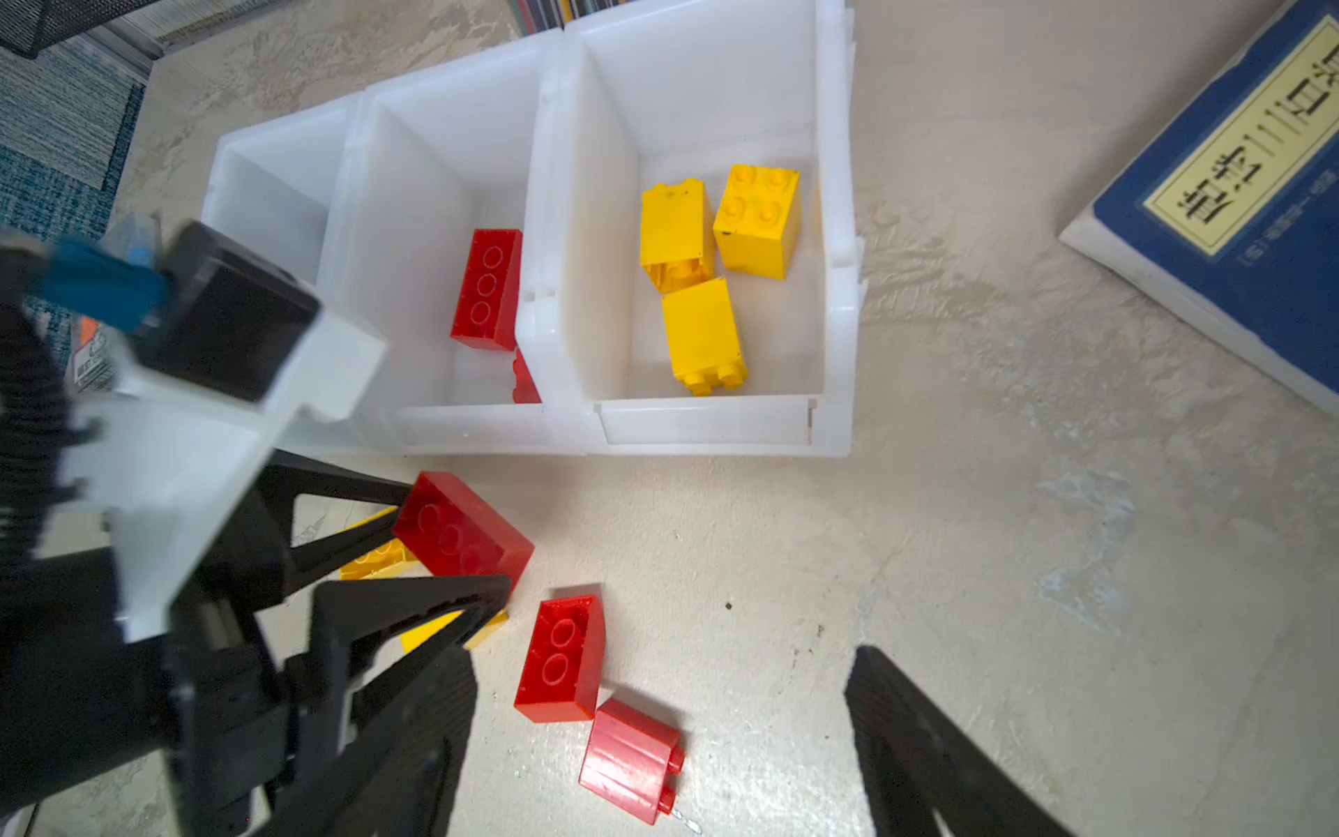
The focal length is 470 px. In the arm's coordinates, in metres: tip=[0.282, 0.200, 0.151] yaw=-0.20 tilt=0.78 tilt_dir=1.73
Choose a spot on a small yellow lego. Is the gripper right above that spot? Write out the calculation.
Small yellow lego: pixel (755, 228)
Going straight down, the gripper lands at: (755, 601)
Error right in the picture: about 0.014 m
Error up in the picture: about 0.153 m
Picture right, in the arm's axes = (cos(yaw), sin(yaw)) = (cos(-0.20), sin(-0.20)) = (0.980, -0.199)
Picture up, in the arm's axes = (-sin(yaw), cos(yaw)) = (0.199, 0.980)
Move = error right * picture right + error up * picture up = 0.014 * (0.980, -0.199) + 0.153 * (0.199, 0.980) = (0.044, 0.147) m
Goal = tip + move = (0.282, 0.200) + (0.044, 0.147) = (0.326, 0.347) m
Length of the move = sqrt(0.044^2 + 0.147^2) = 0.153 m
Lined up (within 0.02 m)? 0.153 >= 0.02, so no
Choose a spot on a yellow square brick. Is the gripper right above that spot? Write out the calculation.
Yellow square brick: pixel (676, 242)
Going straight down, the gripper lands at: (755, 601)
Error right in the picture: about -0.024 m
Error up in the picture: about 0.157 m
Picture right, in the arm's axes = (cos(yaw), sin(yaw)) = (cos(-0.20), sin(-0.20)) = (0.980, -0.199)
Picture up, in the arm's axes = (-sin(yaw), cos(yaw)) = (0.199, 0.980)
Move = error right * picture right + error up * picture up = -0.024 * (0.980, -0.199) + 0.157 * (0.199, 0.980) = (0.008, 0.159) m
Goal = tip + move = (0.282, 0.200) + (0.008, 0.159) = (0.290, 0.359) m
Length of the move = sqrt(0.008^2 + 0.159^2) = 0.159 m
Lined up (within 0.02 m)? 0.159 >= 0.02, so no
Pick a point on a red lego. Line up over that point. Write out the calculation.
Red lego: pixel (490, 289)
Going straight down, the gripper lands at: (755, 601)
Error right in the picture: about -0.144 m
Error up in the picture: about 0.162 m
Picture right, in the arm's axes = (cos(yaw), sin(yaw)) = (cos(-0.20), sin(-0.20)) = (0.980, -0.199)
Picture up, in the arm's axes = (-sin(yaw), cos(yaw)) = (0.199, 0.980)
Move = error right * picture right + error up * picture up = -0.144 * (0.980, -0.199) + 0.162 * (0.199, 0.980) = (-0.109, 0.187) m
Goal = tip + move = (0.282, 0.200) + (-0.109, 0.187) = (0.173, 0.387) m
Length of the move = sqrt((-0.109)^2 + 0.187^2) = 0.216 m
Lined up before the move (within 0.02 m)? 0.216 >= 0.02, so no
